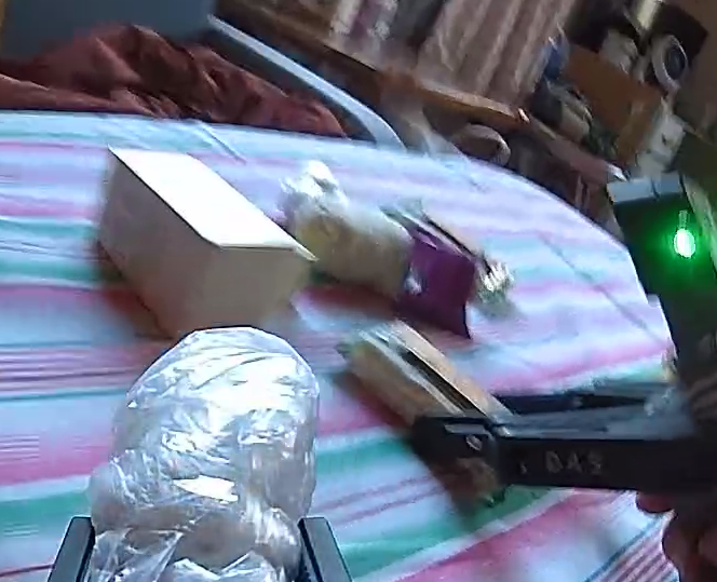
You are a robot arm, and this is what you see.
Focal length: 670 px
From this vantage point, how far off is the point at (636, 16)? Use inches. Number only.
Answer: 93.5
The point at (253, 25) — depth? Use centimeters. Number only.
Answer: 128.4
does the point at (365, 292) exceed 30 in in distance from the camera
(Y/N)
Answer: N
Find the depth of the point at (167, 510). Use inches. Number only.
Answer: 3.5
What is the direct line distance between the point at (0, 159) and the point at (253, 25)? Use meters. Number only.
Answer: 1.033
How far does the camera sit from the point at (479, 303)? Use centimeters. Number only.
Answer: 46.6
